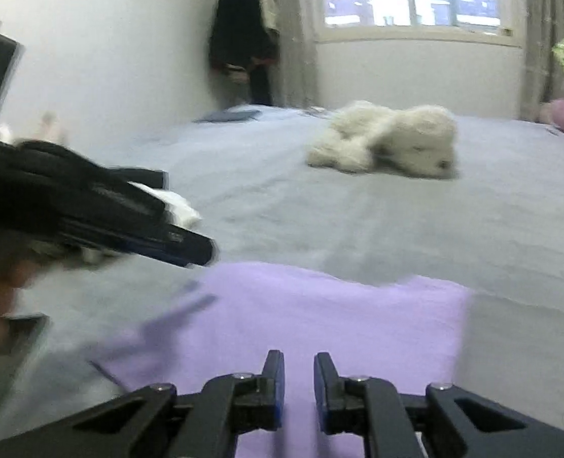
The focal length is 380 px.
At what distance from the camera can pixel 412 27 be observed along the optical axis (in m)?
2.169

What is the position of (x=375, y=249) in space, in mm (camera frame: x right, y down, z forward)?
(89, 19, 351)

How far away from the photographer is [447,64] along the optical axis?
2129 millimetres

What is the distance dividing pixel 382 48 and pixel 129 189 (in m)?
2.568

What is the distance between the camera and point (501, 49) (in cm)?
191.7

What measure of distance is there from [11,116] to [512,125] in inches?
76.97

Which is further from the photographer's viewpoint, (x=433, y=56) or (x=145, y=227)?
(x=433, y=56)

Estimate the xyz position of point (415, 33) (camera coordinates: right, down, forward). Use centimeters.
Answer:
(86.8, -132.9, 216.0)

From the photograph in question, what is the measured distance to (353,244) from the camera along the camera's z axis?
0.365 m

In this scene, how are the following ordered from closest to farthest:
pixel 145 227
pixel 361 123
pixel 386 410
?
pixel 386 410 < pixel 145 227 < pixel 361 123

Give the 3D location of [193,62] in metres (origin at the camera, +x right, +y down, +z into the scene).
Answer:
(-0.586, -1.110, 2.273)

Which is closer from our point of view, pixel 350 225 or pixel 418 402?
pixel 418 402

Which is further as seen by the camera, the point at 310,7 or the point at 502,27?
the point at 310,7

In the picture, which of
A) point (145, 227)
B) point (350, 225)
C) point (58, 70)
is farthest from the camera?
point (58, 70)

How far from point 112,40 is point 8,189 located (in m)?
2.016

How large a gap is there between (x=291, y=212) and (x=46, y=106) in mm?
1535

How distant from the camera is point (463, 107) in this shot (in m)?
2.170

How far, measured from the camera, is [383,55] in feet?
7.558

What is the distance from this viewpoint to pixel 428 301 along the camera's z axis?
22.6 centimetres

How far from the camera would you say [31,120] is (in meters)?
1.339

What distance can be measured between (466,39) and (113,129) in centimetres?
219.0

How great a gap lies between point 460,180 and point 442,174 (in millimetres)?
33

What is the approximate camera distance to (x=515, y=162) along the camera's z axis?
0.642 meters
